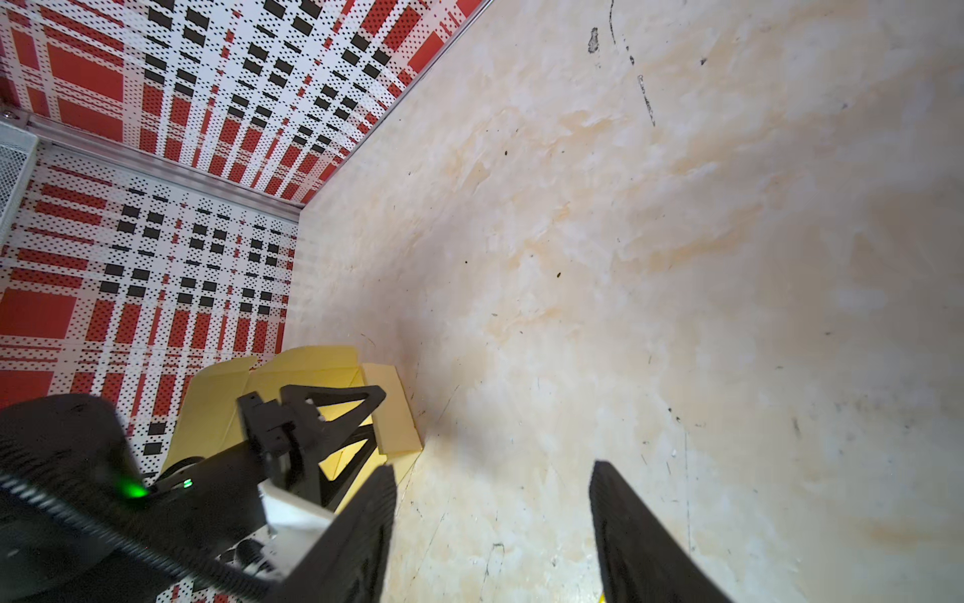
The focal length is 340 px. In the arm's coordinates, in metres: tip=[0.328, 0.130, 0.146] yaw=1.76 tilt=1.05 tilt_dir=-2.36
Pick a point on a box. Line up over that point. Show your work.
Box: at (307, 368)
Going straight down, the gripper lands at: (656, 452)
Offset right in the picture ≈ -0.273 m
Offset up in the picture ≈ 0.059 m
Picture right, in the arm's axes = (cos(yaw), sin(yaw)) = (cos(1.76), sin(1.76)) = (-0.188, 0.982)
Picture up, in the arm's axes = (-sin(yaw), cos(yaw)) = (-0.982, -0.188)
Move = offset right × picture right + offset up × picture up = -0.273 × (-0.188, 0.982) + 0.059 × (-0.982, -0.188) = (-0.007, -0.279) m
New position = tip + move = (0.328, 0.130) + (-0.007, -0.279) = (0.321, -0.149) m
Length of the move = √((-0.007)² + (-0.279)²) = 0.279 m
Lined up already (within 0.02 m)? 0.279 ≥ 0.02, so no
